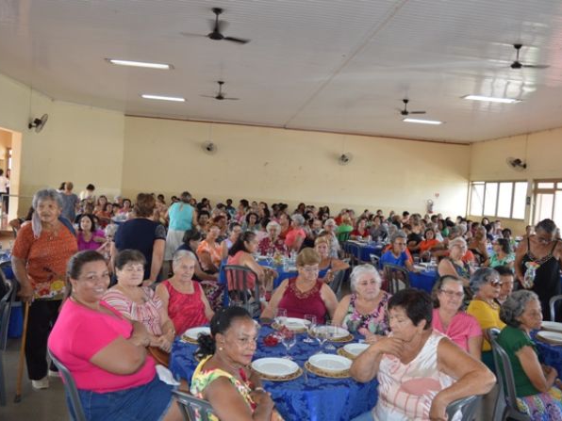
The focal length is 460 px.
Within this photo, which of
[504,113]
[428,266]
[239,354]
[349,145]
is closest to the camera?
[239,354]

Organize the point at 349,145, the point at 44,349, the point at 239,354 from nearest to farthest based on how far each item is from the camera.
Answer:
the point at 239,354 < the point at 44,349 < the point at 349,145

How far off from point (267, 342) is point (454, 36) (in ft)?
15.7

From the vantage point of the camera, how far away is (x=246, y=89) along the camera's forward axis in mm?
9762

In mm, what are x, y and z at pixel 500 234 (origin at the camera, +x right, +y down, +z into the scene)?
(5597, 625, 11725)

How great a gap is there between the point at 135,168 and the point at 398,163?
343 inches

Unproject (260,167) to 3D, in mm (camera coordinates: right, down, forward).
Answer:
(-671, -1434, 15137)

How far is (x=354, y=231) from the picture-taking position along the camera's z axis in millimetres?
10845

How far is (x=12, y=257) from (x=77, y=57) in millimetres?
5953

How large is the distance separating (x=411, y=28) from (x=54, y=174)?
10581 mm

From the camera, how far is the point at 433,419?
204 centimetres

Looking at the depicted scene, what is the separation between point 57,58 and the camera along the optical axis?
8.33m

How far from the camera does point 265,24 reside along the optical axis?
591 cm

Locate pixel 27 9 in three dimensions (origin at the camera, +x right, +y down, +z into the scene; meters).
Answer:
(-3.34, -2.65, 6.02)

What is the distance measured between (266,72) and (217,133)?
22.6 ft

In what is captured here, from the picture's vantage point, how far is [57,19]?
6273 millimetres

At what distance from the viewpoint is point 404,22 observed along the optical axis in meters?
5.46

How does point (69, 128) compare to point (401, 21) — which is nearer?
point (401, 21)

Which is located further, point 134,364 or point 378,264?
point 378,264

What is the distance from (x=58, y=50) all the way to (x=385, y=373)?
7830 mm

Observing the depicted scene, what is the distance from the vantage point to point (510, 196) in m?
14.1

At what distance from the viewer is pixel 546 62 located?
6625 millimetres

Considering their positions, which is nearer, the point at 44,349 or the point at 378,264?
the point at 44,349
